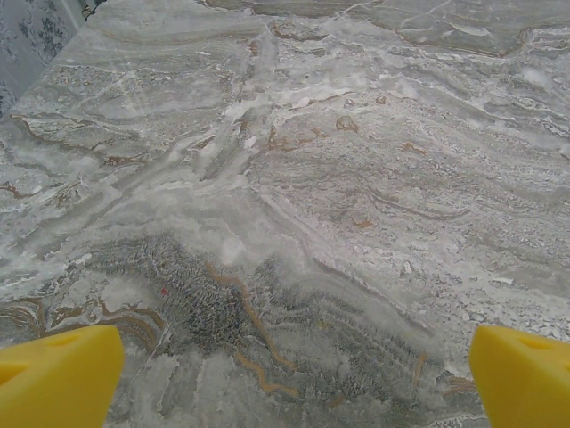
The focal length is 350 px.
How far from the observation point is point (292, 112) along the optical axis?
0.229 m

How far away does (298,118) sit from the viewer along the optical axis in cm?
22.6

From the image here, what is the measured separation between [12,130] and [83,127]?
49mm

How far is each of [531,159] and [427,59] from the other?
0.361 ft

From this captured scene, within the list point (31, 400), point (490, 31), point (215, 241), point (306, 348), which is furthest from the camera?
point (490, 31)

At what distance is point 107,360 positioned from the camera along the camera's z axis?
0.088 meters

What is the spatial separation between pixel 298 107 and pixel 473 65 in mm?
134

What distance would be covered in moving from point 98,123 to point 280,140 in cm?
12.5

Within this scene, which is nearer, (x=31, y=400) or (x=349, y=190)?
(x=31, y=400)

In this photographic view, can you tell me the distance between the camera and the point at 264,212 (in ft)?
0.599

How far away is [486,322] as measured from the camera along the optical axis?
14.4 cm

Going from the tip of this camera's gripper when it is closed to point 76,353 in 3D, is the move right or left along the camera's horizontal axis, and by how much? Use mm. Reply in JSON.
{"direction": "left", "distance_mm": 48}

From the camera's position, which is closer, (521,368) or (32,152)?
(521,368)

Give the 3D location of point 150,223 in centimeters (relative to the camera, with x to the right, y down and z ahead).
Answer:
(-7.3, 0.5, 18.2)

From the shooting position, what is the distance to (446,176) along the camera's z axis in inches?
7.54

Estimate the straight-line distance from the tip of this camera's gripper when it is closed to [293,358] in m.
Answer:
0.052

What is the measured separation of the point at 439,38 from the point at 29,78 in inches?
15.15

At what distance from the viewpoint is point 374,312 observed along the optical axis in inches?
5.88

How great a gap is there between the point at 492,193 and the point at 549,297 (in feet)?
0.192

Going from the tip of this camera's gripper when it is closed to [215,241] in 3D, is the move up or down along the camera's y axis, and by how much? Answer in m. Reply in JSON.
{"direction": "up", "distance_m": 0.022}

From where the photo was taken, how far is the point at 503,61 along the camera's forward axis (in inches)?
9.93

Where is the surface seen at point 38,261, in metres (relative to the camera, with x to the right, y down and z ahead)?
(-0.124, 0.023, 0.172)

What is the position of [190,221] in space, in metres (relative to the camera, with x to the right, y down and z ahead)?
(-0.052, 0.004, 0.182)

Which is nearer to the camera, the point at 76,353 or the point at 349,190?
the point at 76,353

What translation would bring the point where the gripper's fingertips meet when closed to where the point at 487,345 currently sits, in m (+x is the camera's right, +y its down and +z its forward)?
(0.048, -0.003, -0.008)

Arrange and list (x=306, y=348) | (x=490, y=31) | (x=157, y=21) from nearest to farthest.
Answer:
(x=306, y=348), (x=490, y=31), (x=157, y=21)

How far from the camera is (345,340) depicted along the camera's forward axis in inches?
5.63
